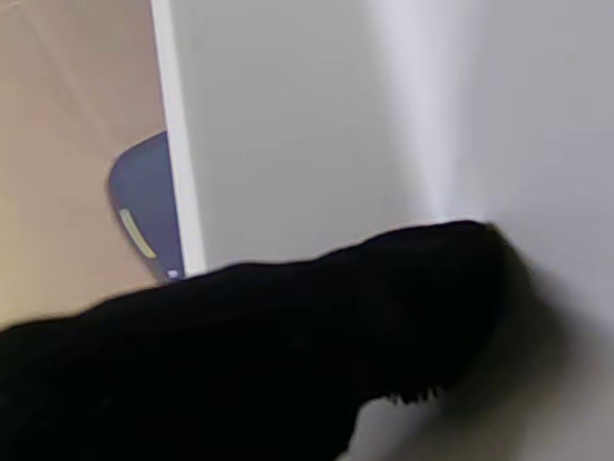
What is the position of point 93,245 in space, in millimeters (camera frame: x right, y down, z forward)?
(-105, 8, 323)

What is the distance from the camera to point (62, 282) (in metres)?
0.322

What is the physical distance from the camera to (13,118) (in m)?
0.314

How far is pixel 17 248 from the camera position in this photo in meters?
0.318

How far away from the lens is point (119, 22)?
320mm

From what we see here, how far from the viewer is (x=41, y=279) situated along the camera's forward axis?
12.61 inches

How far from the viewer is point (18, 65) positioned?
12.32 inches

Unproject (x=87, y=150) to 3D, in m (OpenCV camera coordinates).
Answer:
(-0.106, -0.039, 0.320)

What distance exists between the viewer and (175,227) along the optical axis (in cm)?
33.2

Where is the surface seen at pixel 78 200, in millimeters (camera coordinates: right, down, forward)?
(-110, -14, 321)

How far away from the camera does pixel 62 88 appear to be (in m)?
0.317

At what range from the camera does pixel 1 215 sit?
316 millimetres
